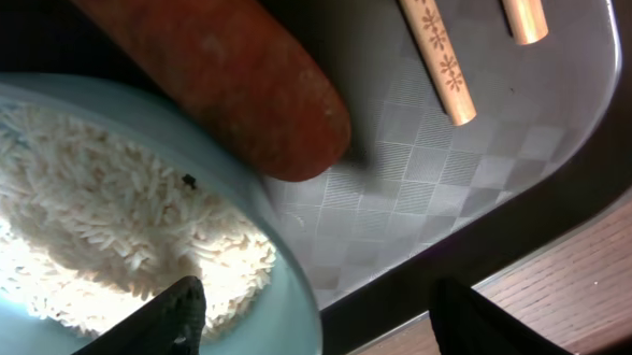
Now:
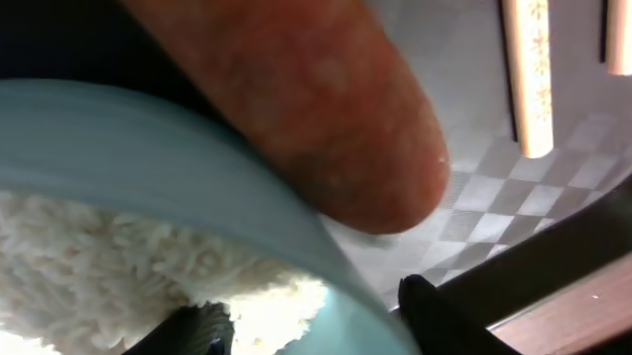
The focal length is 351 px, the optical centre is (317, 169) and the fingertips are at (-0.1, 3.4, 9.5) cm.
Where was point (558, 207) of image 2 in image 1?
[513, 179]
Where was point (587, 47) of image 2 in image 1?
[495, 26]
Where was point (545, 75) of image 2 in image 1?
[446, 49]
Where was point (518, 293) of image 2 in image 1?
[495, 259]
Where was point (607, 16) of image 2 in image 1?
out of view
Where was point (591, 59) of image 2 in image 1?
[502, 36]
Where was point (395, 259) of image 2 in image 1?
[358, 231]
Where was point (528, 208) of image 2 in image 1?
[481, 180]
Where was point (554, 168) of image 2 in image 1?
[496, 139]
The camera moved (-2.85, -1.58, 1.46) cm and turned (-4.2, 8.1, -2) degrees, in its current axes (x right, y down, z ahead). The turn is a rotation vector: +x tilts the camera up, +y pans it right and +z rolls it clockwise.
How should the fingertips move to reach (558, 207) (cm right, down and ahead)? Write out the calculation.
In image 1: (513, 179)
Lens distortion: small
Without the rotation = (513, 179) rotated by (4.2, -8.1, 2) degrees = (452, 159)
Parallax in x = 452 - 558 = -106 px
Pixels from centre = 452 - 317 = 135 px
Depth = (focal length × move right - pixels from centre × move ahead) / parallax = (351 × (-2.85) - 135 × 1.46) / (-106) = (-1000.35 - 197.1) / (-106) = -1197.45 / (-106) = 11.3 cm
Right of the camera = (x - centre x) × depth / focal length = (558 - 317) × 11.3 / 351 = 7.8 cm
Down from the camera = (y - centre y) × depth / focal length = (207 - 169) × 11.3 / 351 = 1.2 cm
From the fingertips = (right, down, depth) - fingertips = (7.8, 1.2, 11.3) - (-0.1, 3.4, 9.5) = (7.9, -2.2, 1.8) cm
Would the fingertips close on that exact spot? no
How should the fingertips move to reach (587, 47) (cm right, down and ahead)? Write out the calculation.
In image 1: (495, 26)
Lens distortion: small
Without the rotation = (495, 26) rotated by (4.2, -8.1, 2) degrees = (446, 10)
Parallax in x = 446 - 587 = -141 px
Pixels from centre = 446 - 317 = 129 px
Depth = (focal length × move right - pixels from centre × move ahead) / parallax = (351 × (-2.85) - 129 × 1.46) / (-141) = (-1000.35 - 188.34) / (-141) = -1188.69 / (-141) = 8.4 cm
Right of the camera = (x - centre x) × depth / focal length = (587 - 317) × 8.4 / 351 = 6.5 cm
Down from the camera = (y - centre y) × depth / focal length = (47 - 169) × 8.4 / 351 = -2.9 cm
From the fingertips = (right, down, depth) - fingertips = (6.5, -2.9, 8.4) - (-0.1, 3.4, 9.5) = (6.6, -6.3, -1.1) cm
Would the fingertips close on that exact spot? no
